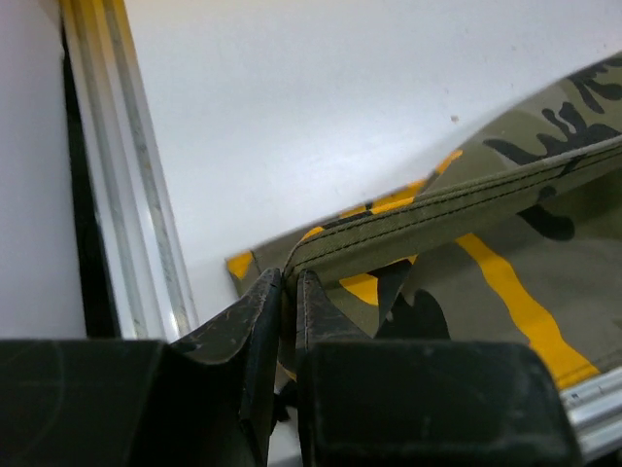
Give me the depth of point <236, 33>.
A) 34.9 cm
B) 7.0 cm
C) 11.9 cm
D) 20.4 cm
A)
Give me the depth of point <579, 257>.
A) 30.3 cm
B) 47.2 cm
A)
Give me the depth of point <270, 97>.
A) 33.0 cm
B) 90.2 cm
C) 54.6 cm
D) 20.0 cm
A)
Give me the depth of point <492, 96>.
A) 34.4 cm
B) 68.2 cm
C) 17.3 cm
D) 135.3 cm
A)
Give me the depth of point <280, 122>.
A) 32.4 cm
B) 16.2 cm
C) 8.1 cm
A)
Give me the depth of point <363, 248>.
A) 26.2 cm
B) 14.5 cm
C) 85.3 cm
D) 47.3 cm
B)
distance from point <492, 96> to point <280, 122>?
A) 10.5 cm
B) 19.5 cm
B)
